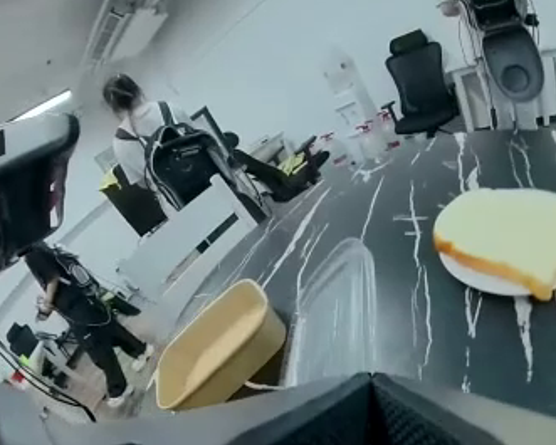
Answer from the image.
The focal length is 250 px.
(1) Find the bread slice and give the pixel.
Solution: <511, 232>
